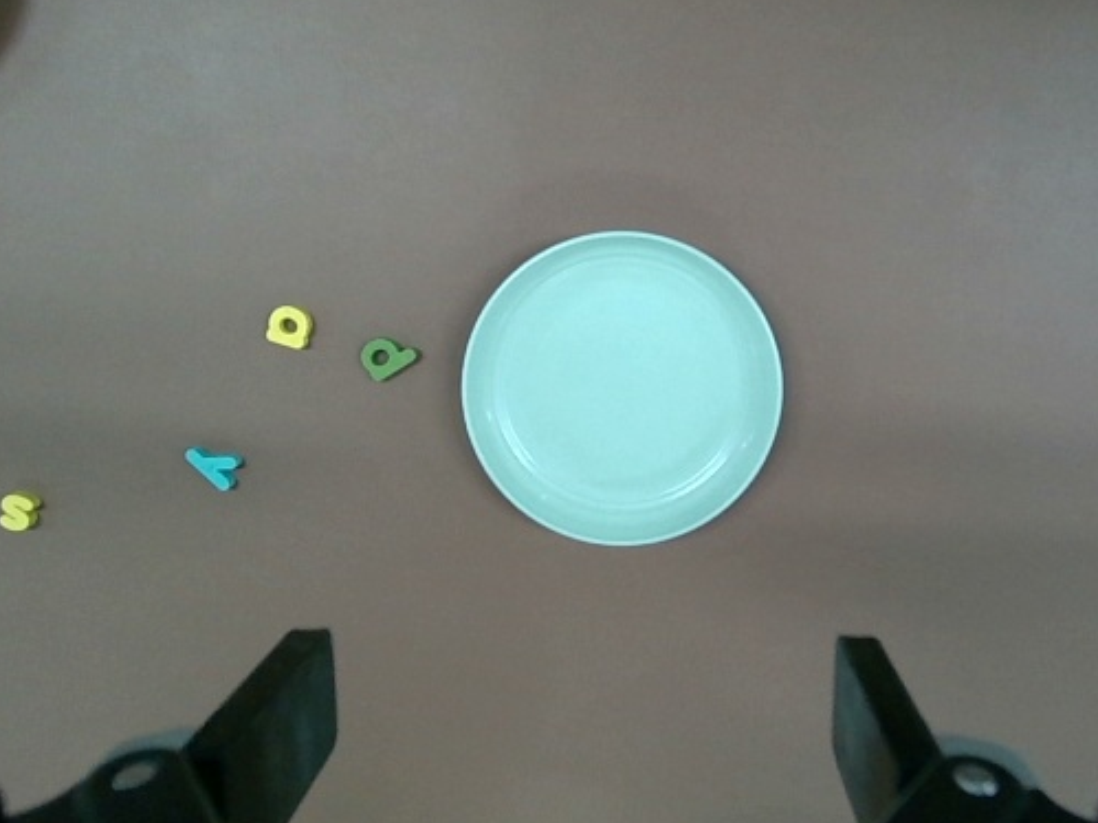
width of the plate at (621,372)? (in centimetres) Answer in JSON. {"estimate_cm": 20}
